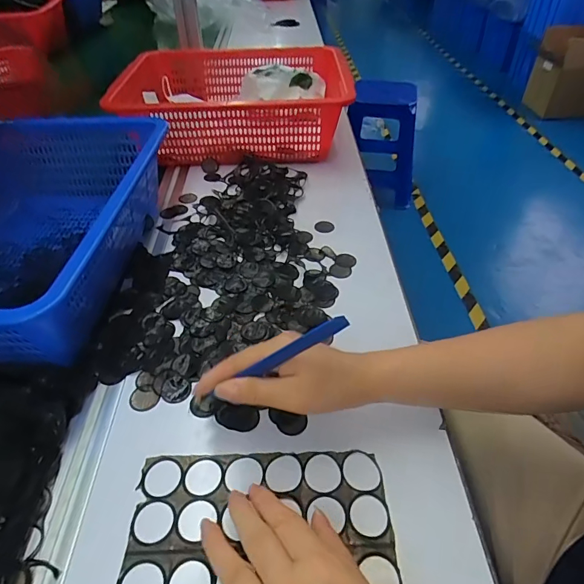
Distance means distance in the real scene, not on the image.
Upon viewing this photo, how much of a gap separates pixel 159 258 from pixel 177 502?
0.313 m

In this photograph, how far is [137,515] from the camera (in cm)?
32.9

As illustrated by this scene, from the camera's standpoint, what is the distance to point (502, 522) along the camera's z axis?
42.8cm

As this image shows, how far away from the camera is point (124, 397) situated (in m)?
0.405

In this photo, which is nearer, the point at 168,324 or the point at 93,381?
the point at 93,381

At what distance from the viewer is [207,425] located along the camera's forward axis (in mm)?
384

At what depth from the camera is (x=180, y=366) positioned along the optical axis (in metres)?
0.424

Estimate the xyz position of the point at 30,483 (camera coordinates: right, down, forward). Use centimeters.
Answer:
(-21.3, 15.6, 34.7)

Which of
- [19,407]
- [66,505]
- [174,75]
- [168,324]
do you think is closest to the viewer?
[66,505]

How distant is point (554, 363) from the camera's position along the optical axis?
1.066ft

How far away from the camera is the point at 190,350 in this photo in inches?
17.36

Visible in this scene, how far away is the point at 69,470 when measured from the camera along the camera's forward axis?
1.167 feet

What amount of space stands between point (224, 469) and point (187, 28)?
83.5 cm

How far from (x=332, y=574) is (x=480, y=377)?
182 millimetres

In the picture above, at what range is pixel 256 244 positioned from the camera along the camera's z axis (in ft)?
1.868

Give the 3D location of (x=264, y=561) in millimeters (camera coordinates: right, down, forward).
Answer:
(-17, 167, 263)

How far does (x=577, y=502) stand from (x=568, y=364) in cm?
20.5

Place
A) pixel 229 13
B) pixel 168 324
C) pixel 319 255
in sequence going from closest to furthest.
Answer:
pixel 168 324 < pixel 319 255 < pixel 229 13

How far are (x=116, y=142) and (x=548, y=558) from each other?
0.703m

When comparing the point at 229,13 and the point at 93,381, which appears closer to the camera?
the point at 93,381

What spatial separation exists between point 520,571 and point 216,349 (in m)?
0.361

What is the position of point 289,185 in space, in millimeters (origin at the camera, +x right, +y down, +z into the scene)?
(-3, -164, 662)

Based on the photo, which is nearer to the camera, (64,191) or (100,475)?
(100,475)
